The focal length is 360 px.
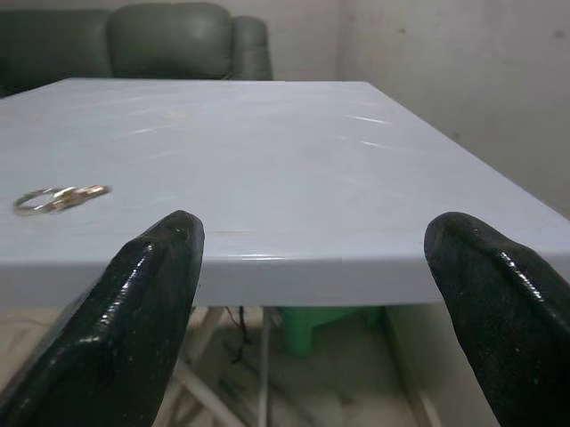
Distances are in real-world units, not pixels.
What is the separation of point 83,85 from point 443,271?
3.198ft

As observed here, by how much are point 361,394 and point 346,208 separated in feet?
2.539

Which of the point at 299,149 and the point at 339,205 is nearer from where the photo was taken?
the point at 339,205

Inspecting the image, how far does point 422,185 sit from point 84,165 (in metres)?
0.346

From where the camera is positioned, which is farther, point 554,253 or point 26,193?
point 26,193

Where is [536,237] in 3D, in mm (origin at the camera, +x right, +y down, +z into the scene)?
(180, 19, 253)

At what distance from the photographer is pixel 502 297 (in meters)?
0.069

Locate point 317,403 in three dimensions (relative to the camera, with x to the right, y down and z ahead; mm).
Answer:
(83, 468, 873)

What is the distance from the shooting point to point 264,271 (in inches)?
9.14

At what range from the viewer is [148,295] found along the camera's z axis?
6.5cm

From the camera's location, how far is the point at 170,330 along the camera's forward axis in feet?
0.246

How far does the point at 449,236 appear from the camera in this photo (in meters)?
0.091

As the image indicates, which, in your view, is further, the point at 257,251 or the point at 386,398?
the point at 386,398

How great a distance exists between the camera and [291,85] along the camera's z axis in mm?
820

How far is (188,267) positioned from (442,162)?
1.145 feet

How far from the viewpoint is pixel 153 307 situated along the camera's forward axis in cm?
6.7

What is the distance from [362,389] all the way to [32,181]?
0.858 meters

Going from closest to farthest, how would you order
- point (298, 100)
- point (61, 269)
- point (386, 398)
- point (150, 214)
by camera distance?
1. point (61, 269)
2. point (150, 214)
3. point (298, 100)
4. point (386, 398)

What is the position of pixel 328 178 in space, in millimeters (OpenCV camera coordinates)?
(42, -31, 341)

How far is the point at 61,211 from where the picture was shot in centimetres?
29.1

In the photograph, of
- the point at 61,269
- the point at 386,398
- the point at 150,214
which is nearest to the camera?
the point at 61,269

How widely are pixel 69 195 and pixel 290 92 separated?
0.552m

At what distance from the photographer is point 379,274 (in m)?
0.235
